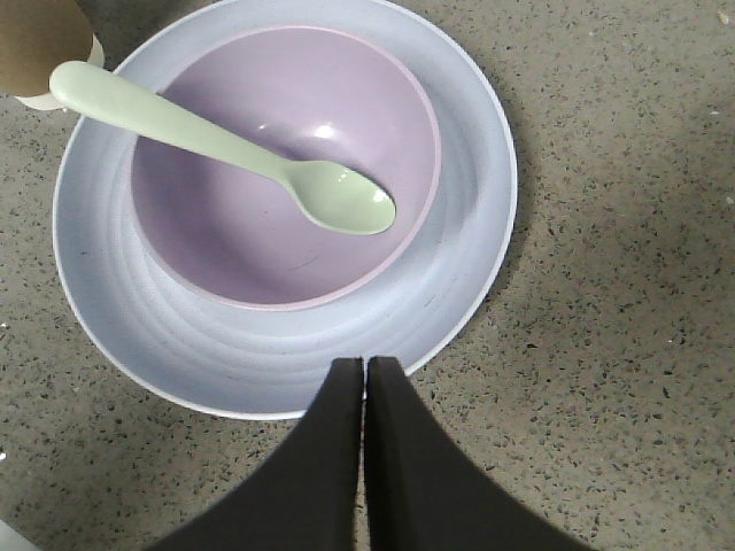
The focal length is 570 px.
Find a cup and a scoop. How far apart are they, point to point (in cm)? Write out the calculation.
Cup: at (44, 33), depth ≈ 28.6 cm
Scoop: at (342, 201), depth ≈ 27.0 cm
Gap across the image ≈ 17.3 cm
Depth gap = 28.6 - 27.0 = 1.6 cm
Total distance = √(gap across the image² + depth gap²) = √(17.3² + 1.6²) = 17.4 cm
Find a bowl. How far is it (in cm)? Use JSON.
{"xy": [310, 92], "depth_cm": 28.6}
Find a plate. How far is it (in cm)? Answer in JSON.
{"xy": [213, 356], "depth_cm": 25.1}
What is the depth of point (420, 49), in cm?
28.9
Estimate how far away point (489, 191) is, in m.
0.26
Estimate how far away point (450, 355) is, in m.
0.25
